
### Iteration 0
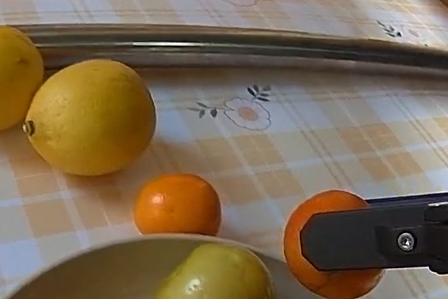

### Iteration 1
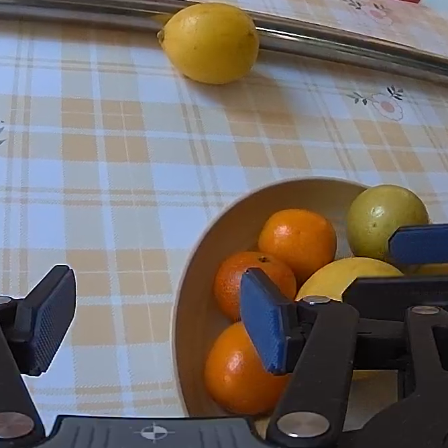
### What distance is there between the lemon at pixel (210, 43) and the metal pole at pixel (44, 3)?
It's about 4.7 in.

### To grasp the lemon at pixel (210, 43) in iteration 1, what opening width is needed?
Close to 2.5 in.

